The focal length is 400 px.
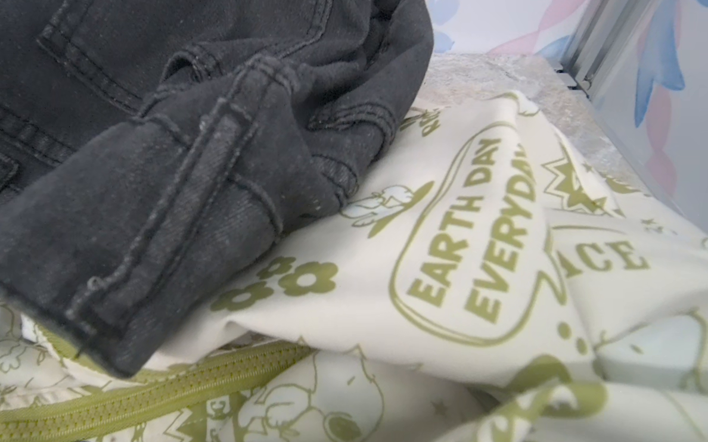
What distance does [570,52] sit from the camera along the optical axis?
45.6cm

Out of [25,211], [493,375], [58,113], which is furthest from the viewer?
[58,113]

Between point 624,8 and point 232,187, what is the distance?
44.9cm

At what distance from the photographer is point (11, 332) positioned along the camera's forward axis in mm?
138

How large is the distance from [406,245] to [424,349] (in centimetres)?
2.9

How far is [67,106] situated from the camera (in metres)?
0.157

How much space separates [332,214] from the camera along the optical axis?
134 mm

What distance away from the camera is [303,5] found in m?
0.207

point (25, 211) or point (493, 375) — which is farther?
point (493, 375)

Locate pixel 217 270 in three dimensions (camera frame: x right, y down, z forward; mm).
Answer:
(-34, 12, 94)

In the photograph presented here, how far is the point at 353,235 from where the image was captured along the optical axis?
125mm

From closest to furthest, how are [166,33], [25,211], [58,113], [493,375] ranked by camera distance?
[25,211] < [493,375] < [58,113] < [166,33]

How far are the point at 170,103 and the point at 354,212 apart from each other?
0.213ft

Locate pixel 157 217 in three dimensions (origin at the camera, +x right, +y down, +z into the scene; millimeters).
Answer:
(-45, -1, 85)

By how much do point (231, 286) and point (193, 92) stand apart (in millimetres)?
52

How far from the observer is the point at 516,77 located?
1.281 ft

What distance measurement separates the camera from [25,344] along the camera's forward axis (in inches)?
5.46

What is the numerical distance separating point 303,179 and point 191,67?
7.5cm

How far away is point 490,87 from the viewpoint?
0.374m

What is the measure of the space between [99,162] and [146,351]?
43 millimetres

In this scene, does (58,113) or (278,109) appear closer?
(278,109)

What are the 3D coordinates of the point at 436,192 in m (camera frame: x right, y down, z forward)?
(0.025, -0.008, 0.136)
